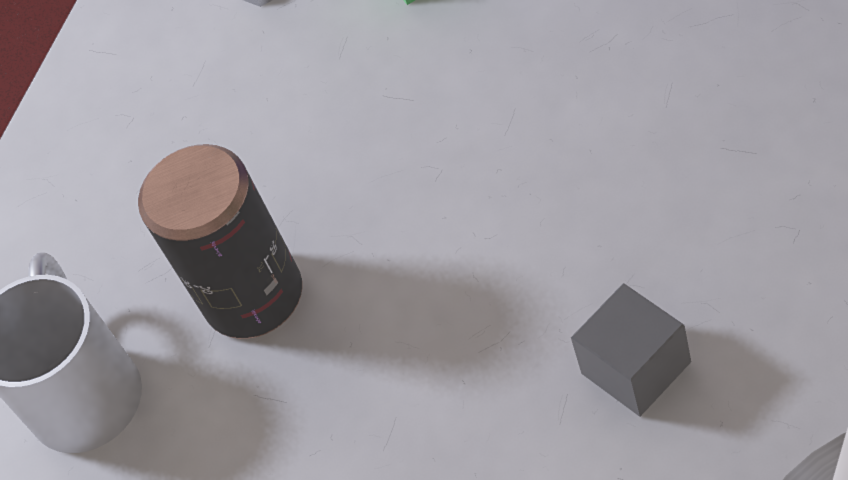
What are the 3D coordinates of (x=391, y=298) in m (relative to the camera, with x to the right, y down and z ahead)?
(-0.020, 0.036, 1.063)

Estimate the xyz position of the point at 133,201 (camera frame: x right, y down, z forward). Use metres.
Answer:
(-0.193, -0.026, 1.149)

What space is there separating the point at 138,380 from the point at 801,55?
1.519 ft

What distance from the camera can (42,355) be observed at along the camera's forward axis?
42.36 inches

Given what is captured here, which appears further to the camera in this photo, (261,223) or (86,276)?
(86,276)

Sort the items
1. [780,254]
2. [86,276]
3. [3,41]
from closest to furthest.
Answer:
[780,254] < [86,276] < [3,41]

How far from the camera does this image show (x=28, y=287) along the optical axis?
1.026 meters

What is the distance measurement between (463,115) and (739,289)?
0.225m

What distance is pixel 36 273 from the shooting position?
3.398ft

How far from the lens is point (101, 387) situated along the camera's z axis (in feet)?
3.338

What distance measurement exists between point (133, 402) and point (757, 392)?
14.72 inches

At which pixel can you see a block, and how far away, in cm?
(631,349), 95.6 cm

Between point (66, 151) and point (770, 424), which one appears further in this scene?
point (66, 151)

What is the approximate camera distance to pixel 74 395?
1.003 meters

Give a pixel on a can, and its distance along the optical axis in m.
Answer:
[221,240], 0.980 m

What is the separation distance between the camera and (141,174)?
45.68 inches

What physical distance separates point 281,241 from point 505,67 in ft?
0.678

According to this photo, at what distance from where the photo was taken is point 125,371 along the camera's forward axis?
3.420 feet

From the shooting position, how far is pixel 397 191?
1.106 metres
